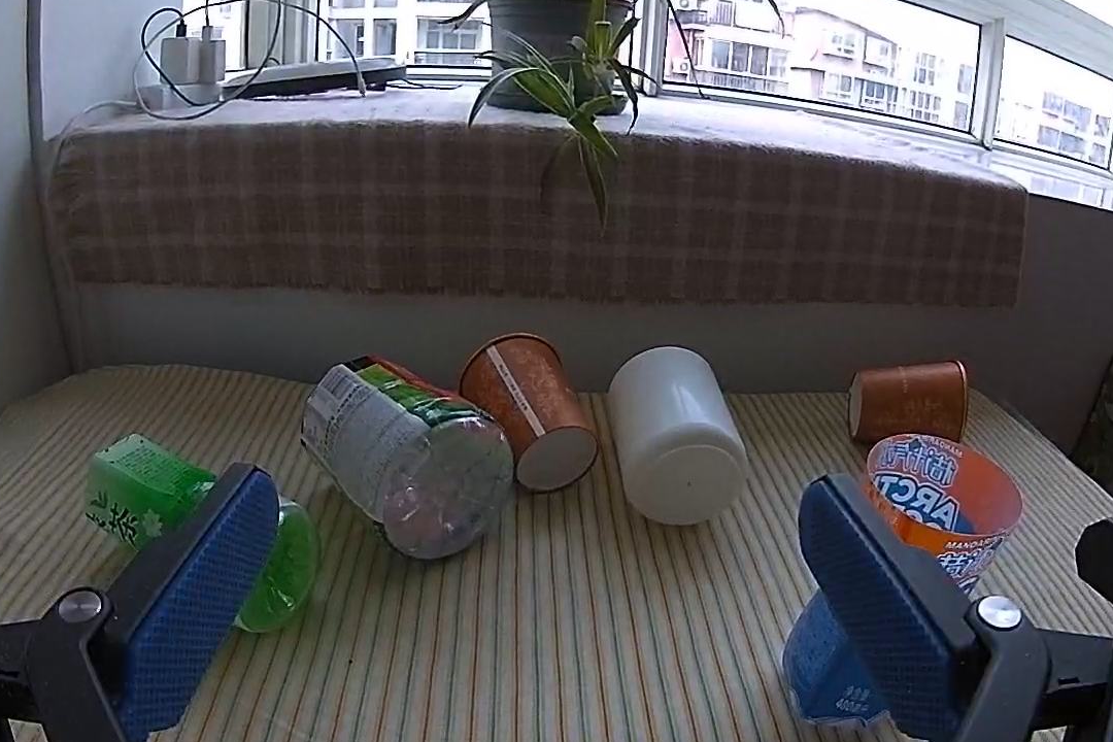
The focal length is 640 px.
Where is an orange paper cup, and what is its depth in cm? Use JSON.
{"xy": [532, 411], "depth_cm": 34.8}
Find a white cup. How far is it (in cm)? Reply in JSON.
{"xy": [676, 437], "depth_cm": 31.4}
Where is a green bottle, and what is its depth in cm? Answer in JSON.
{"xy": [148, 483], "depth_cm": 24.4}
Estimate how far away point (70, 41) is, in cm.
42.5
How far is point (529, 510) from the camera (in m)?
0.343
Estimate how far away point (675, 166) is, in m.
0.458
